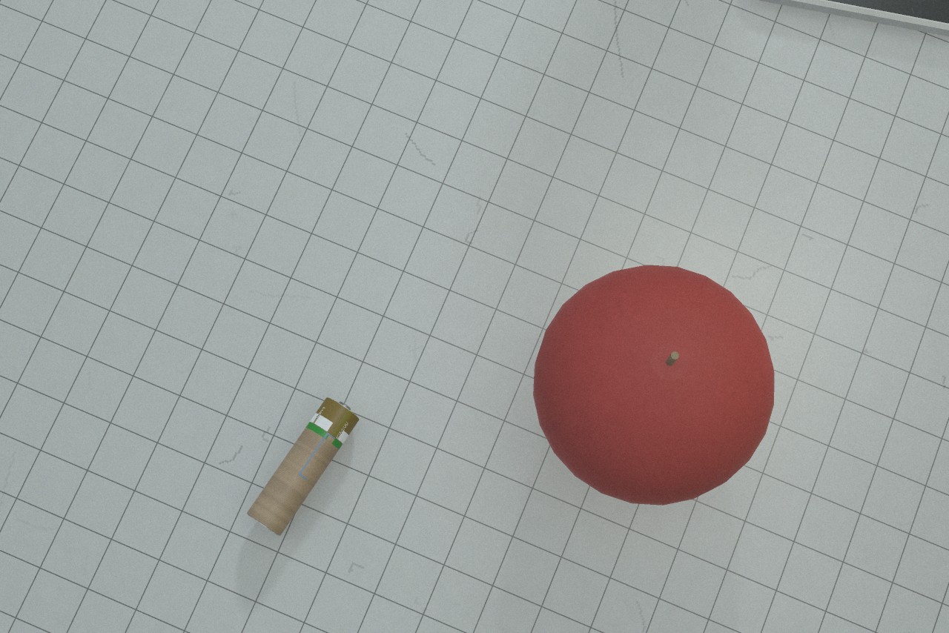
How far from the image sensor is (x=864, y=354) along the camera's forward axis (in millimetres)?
523

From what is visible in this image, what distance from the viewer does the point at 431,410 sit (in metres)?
0.515

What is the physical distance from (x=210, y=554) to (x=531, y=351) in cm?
13.7

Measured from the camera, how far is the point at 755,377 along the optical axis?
1.490 feet

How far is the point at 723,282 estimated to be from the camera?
1.735ft

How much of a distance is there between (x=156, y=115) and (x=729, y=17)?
0.739 ft

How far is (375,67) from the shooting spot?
0.546 metres

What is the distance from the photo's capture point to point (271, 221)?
1.741ft

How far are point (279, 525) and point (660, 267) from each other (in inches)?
6.27

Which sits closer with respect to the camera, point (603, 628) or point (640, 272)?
point (640, 272)

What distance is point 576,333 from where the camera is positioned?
18.03 inches

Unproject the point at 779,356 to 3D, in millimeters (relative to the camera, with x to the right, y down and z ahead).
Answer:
(113, 15, 522)

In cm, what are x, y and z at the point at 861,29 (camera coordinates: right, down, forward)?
(15.1, -11.2, 55.4)

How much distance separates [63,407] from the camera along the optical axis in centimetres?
51.3

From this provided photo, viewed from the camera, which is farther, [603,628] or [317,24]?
[317,24]

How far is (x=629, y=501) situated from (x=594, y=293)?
0.071m

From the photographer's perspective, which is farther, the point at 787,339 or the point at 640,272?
the point at 787,339

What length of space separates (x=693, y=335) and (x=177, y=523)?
0.196m

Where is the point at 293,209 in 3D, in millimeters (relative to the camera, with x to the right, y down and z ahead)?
(-68, -40, 532)

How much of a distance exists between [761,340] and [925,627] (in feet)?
0.416

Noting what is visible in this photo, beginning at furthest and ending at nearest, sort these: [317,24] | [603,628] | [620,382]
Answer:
[317,24] > [603,628] > [620,382]

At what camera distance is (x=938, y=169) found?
1.774 ft

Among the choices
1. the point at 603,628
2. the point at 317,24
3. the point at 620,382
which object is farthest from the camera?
the point at 317,24
